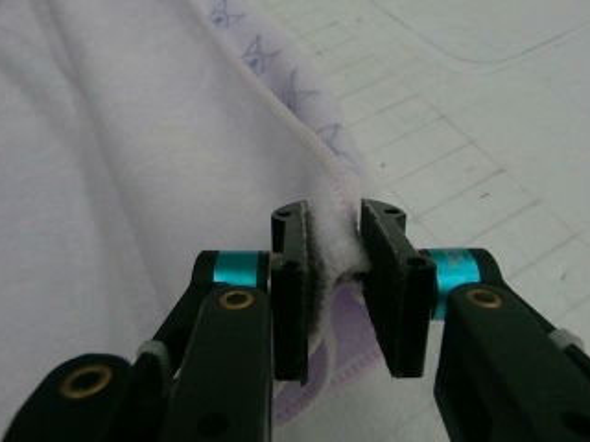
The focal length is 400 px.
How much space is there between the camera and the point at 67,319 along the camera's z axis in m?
0.148

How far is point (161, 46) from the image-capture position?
0.216 m

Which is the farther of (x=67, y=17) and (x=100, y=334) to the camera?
(x=67, y=17)

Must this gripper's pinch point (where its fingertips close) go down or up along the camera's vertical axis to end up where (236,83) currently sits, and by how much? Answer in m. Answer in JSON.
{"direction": "up", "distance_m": 0.073}

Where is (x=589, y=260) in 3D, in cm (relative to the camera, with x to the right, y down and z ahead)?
(11.1, 1.5, 15.1)

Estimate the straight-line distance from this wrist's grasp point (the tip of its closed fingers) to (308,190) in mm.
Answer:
32

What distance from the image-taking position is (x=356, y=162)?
178mm

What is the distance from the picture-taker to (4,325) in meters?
0.149

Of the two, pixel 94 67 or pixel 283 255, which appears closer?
pixel 283 255

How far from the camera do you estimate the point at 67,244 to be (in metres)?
0.166

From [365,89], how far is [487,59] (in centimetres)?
7.0

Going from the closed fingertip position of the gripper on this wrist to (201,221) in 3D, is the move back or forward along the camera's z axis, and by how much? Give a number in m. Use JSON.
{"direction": "forward", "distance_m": 0.044}

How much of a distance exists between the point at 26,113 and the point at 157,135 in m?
0.090

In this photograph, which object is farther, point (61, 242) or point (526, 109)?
point (526, 109)

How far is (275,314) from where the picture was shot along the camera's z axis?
78 mm

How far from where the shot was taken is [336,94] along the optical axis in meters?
0.203

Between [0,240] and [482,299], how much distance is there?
18.8 cm

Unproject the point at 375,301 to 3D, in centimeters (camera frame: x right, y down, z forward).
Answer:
(1.8, 1.8, 9.2)

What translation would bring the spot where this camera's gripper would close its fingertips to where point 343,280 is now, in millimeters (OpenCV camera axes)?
(4, 6, -14)

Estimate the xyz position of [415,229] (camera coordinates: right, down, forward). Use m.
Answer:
(0.048, 0.003, 0.161)

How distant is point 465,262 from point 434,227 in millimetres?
82

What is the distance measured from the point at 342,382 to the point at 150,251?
0.089 metres

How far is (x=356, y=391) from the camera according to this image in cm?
12.5

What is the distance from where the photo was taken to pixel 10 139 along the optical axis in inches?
8.00

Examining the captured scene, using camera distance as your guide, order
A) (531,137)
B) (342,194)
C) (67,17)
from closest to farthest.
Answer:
(342,194)
(531,137)
(67,17)

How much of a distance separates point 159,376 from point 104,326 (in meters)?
0.099

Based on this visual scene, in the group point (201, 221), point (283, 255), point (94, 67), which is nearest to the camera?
point (283, 255)
